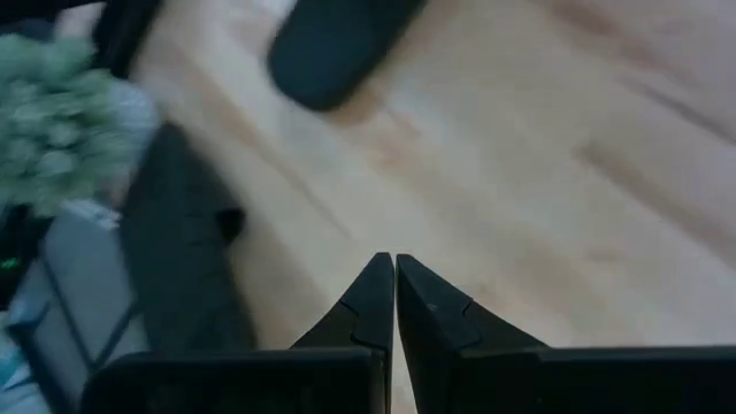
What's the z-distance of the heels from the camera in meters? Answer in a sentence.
The camera can't see the heels from here.
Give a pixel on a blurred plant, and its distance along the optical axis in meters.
[60, 109], 0.287 m
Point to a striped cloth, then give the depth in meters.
I don't see the striped cloth anywhere in the frame.
